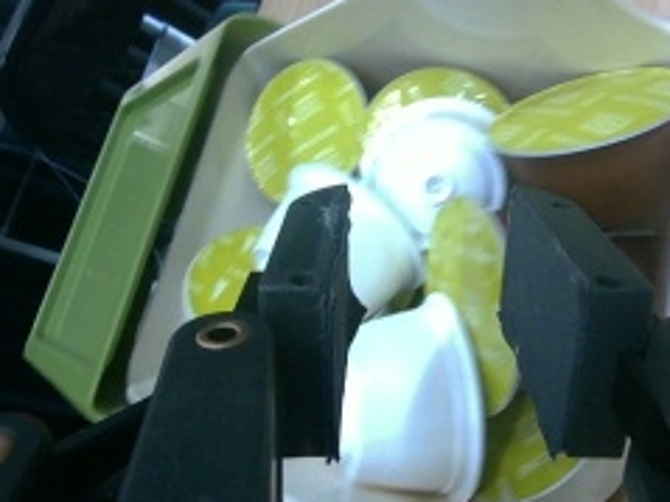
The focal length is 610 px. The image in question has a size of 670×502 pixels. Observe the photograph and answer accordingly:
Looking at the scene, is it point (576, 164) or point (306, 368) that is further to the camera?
point (576, 164)

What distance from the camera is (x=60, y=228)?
1796mm

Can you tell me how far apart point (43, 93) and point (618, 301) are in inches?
41.66

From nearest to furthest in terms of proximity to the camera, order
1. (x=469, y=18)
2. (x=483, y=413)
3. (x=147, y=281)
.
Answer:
(x=483, y=413)
(x=469, y=18)
(x=147, y=281)

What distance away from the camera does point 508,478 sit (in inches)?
5.94

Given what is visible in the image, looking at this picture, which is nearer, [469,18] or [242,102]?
[469,18]

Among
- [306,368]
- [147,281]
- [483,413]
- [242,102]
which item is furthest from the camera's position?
[242,102]

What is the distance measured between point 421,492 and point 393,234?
6.6cm

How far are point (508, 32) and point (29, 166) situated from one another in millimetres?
1833

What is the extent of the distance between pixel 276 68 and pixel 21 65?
0.866 m

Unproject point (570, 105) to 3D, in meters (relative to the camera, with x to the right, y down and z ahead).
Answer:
(0.063, -0.039, 0.156)

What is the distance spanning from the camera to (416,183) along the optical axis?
0.166 meters

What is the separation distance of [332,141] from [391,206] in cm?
4.7

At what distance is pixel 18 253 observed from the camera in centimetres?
168.3

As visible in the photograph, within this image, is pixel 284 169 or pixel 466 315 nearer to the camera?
pixel 466 315

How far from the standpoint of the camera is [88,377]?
20.6 cm

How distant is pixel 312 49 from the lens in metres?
0.210

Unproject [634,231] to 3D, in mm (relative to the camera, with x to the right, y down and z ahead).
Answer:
(77, -5, 150)

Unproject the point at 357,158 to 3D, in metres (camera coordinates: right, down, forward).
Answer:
(0.008, -0.031, 0.202)

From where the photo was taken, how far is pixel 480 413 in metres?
0.138

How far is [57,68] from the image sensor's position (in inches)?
38.47

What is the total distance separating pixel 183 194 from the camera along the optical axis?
0.716 feet

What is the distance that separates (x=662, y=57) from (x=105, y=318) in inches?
7.91
